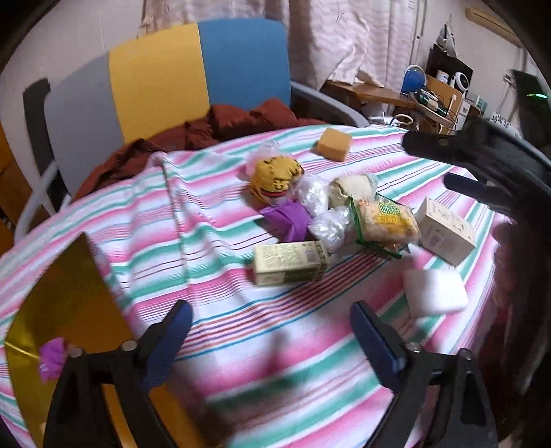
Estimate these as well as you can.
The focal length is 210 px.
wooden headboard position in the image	wooden headboard not visible
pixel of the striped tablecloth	(x=214, y=214)
